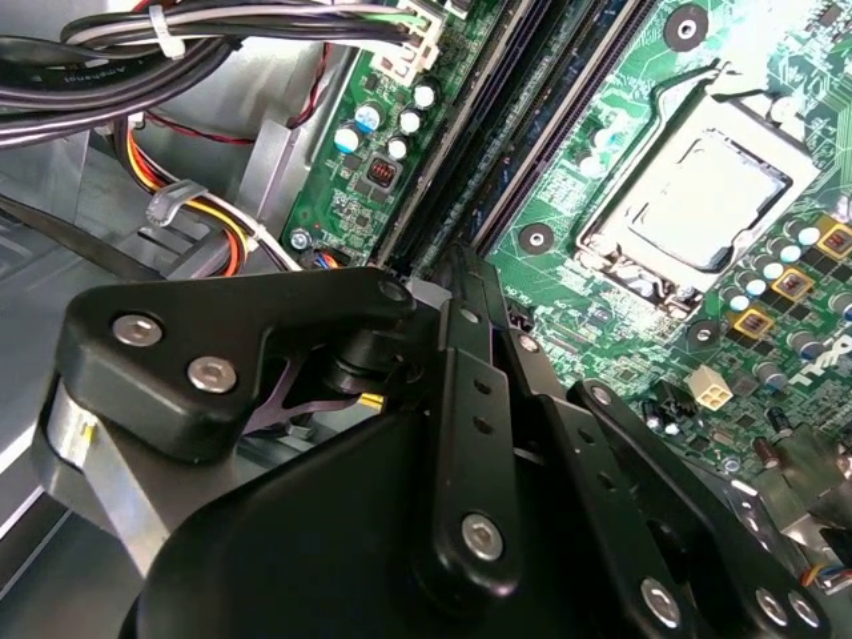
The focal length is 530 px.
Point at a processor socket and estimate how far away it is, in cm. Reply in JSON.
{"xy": [714, 176], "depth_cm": 16.4}
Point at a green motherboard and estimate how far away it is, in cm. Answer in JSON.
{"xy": [782, 53], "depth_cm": 15.0}
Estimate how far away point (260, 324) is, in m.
0.087
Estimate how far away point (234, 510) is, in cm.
6.1
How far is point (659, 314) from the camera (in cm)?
19.6
